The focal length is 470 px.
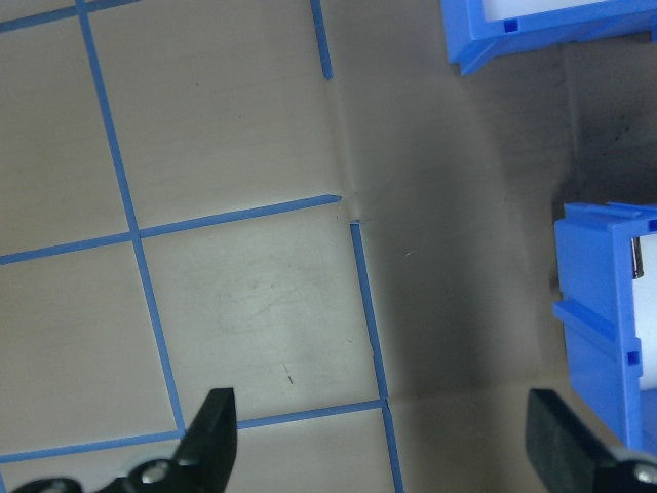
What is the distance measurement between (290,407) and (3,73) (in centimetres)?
48.4

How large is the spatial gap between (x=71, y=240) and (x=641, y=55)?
63.4cm

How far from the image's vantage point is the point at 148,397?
0.555 meters

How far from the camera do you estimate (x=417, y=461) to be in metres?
0.550

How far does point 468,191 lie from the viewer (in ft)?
1.652

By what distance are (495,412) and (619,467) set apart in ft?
1.540

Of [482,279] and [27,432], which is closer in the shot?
[482,279]

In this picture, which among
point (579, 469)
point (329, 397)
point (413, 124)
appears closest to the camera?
point (579, 469)

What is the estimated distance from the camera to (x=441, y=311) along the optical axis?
523mm

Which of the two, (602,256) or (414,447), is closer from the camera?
(602,256)

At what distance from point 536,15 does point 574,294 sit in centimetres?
26.1

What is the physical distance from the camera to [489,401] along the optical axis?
21.06 inches

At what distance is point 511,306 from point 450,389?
11.6 cm

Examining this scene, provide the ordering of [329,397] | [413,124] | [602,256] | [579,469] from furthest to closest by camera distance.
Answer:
[329,397], [413,124], [602,256], [579,469]

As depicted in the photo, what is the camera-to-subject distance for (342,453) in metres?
0.553

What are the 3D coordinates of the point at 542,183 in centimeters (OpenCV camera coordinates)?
(22.0, -6.7, 49.8)

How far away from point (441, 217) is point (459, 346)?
5.74 inches

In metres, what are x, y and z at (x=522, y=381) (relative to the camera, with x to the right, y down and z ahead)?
(0.211, 0.150, 0.530)

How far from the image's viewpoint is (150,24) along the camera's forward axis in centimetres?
49.6

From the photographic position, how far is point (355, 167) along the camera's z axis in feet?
1.660

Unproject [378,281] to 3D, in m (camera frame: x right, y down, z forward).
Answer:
(0.050, 0.038, 0.522)

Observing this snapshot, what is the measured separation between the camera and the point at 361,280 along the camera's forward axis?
523 millimetres

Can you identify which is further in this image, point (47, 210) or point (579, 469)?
point (47, 210)
